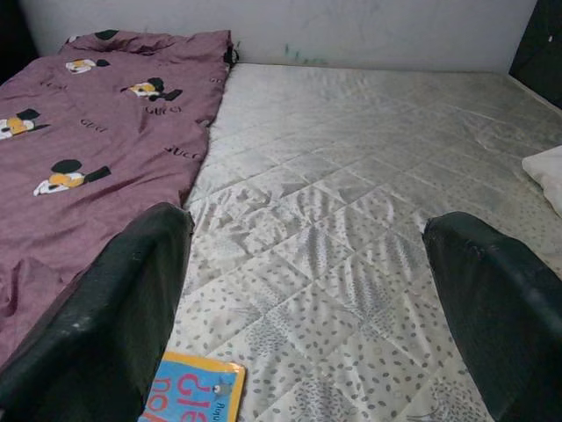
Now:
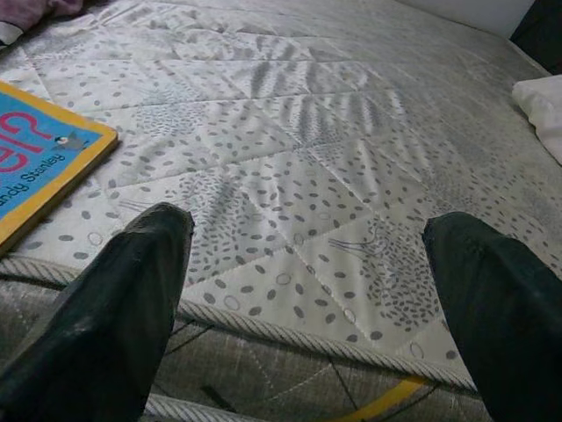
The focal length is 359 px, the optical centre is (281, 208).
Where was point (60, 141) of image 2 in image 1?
[215, 390]
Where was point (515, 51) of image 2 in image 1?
[518, 87]
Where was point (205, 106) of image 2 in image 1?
[287, 307]
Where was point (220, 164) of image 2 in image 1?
[315, 366]
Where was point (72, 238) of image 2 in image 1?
out of view
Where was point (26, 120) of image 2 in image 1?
[191, 379]
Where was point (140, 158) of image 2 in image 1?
[264, 382]
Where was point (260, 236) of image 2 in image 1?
out of view
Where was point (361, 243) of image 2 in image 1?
[430, 414]
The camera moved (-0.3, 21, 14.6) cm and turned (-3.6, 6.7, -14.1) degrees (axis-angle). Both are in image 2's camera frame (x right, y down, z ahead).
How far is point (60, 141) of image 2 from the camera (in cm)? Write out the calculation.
Match in image 1: (215, 390)
Lens distortion: small
Corrected for the turn = (215, 390) rotated by (3.6, -6.7, 14.1) degrees = (133, 342)
Shift in y = 342 - 141 = 201 px
Pixels from centre = 342 - 208 = 134 px
Depth = (focal length * move down - pixels from centre * move ahead) / shift = (359 * 21 - 134 * 14.6) / 201 = (7539 - 1956.4) / 201 = 5582.6 / 201 = 27.8 cm
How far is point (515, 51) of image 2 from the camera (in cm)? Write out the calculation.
Match in image 1: (518, 87)
Lens distortion: small
Corrected for the turn = (518, 87) rotated by (3.6, -6.7, 14.1) degrees = (489, 125)
Shift in y = 125 - 51 = 74 px
Pixels from centre = 125 - 208 = -83 px
Depth = (focal length * move down - pixels from centre * move ahead) / shift = (359 * 21 - (-83) * 14.6) / 74 = (7539 - (-1211.8)) / 74 = 8750.8 / 74 = 118.3 cm
